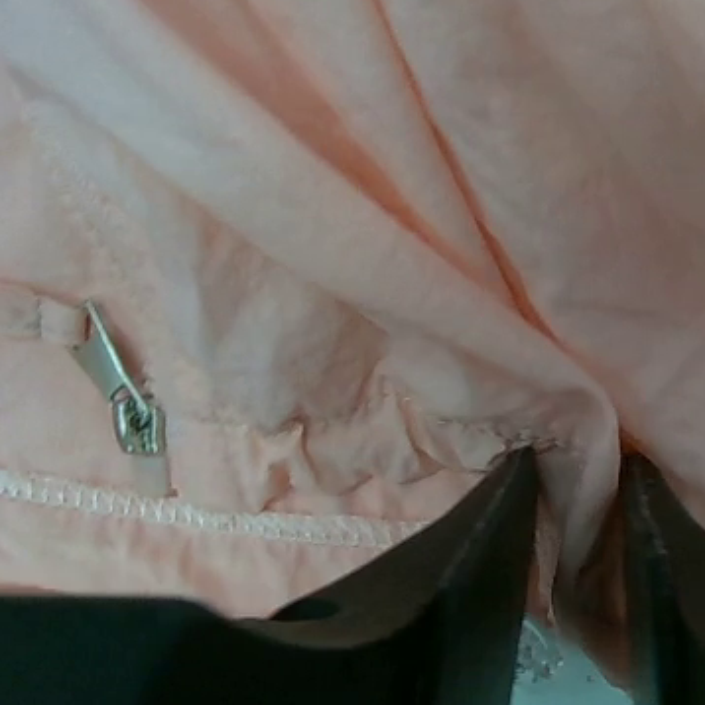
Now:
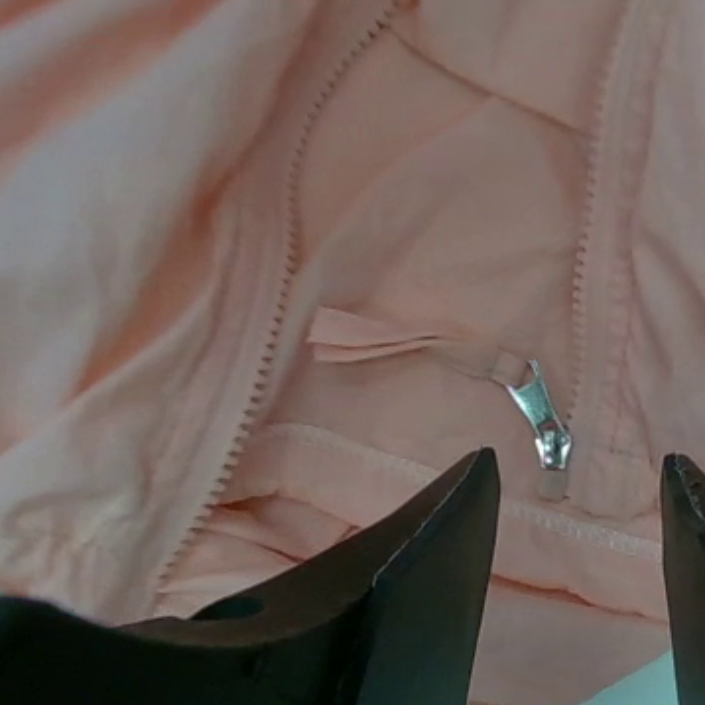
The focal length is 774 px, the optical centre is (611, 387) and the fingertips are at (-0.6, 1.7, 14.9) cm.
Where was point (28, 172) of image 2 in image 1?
out of view
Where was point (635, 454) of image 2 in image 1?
[224, 420]
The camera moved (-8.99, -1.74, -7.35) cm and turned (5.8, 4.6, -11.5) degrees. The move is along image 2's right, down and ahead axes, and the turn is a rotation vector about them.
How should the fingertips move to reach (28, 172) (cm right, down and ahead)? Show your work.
Same point in image 1: out of view, so can't triangulate
Depth ≈ 15.9 cm
Right of the camera ≈ -12.2 cm
Down from the camera ≈ -4.5 cm
Offset = (right, down, depth) - fingertips = (-12.2, -4.5, 15.9) - (-0.6, 1.7, 14.9) = (-11.6, -6.2, 1.0) cm
Between the fingers? no
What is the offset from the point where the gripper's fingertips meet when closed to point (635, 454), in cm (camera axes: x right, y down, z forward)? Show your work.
Same point in image 1: (224, 420)
Lens distortion: small
Corrected for the turn = (224, 420) rotated by (-5.8, -4.6, 11.5) degrees = (134, 413)
Parallax in x = 134 - 635 = -501 px
Pixels from centre = 134 - 611 = -477 px
Depth = (focal length · move right - pixels from centre · move ahead) / parallax = (774 · (-8.99) - (-477) · (-7.35)) / (-501) = (-6958.26 - 3505.95) / (-501) = -10464.21 / (-501) = 20.9 cm
Right of the camera = (x - centre x) · depth / focal length = (635 - 611) · 20.9 / 774 = 0.6 cm
Down from the camera = (y - centre y) · depth / focal length = (454 - 387) · 20.9 / 774 = 1.8 cm
Offset = (right, down, depth) - fingertips = (0.6, 1.8, 20.9) - (-0.6, 1.7, 14.9) = (1.2, 0.1, 6.0) cm
Between the fingers? no
